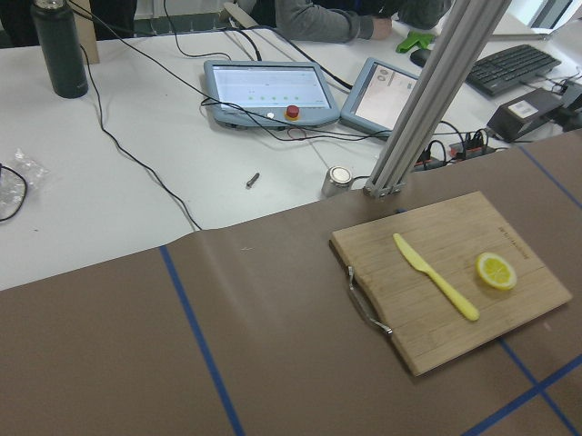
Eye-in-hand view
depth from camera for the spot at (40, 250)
26.8 in

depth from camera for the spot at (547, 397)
23.0 in

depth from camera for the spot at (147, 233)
29.1 in

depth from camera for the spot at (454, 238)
27.9 in

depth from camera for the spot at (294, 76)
41.5 in

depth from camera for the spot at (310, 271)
24.9 in

